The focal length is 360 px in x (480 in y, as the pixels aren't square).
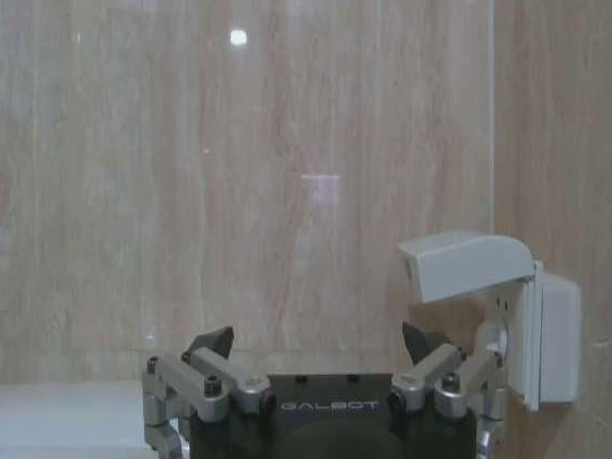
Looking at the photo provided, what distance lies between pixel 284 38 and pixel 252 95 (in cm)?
7.4

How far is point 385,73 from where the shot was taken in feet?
1.57

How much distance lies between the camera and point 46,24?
1.564ft

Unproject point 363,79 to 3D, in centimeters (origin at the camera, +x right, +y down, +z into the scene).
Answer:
(7.8, -15.4, 47.9)

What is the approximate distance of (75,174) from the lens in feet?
1.52

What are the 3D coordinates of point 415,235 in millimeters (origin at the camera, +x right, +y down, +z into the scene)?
(145, 6, 465)

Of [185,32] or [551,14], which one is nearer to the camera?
[551,14]

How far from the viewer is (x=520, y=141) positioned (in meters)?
0.37

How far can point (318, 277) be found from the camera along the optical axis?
46.1 centimetres

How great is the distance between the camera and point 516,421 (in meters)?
0.39

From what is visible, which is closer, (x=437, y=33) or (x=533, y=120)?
(x=533, y=120)

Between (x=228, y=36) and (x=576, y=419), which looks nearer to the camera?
(x=576, y=419)

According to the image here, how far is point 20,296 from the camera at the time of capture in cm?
45.2

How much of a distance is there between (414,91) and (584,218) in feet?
0.82

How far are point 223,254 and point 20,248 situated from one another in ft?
0.88

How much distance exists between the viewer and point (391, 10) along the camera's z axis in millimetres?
485

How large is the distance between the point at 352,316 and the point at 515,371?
19.1cm

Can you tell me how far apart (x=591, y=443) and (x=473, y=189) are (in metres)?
0.25

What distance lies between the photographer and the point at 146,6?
0.48 meters

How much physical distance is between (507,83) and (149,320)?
19.00 inches

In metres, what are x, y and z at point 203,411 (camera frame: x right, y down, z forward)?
(-0.034, 0.045, 0.115)
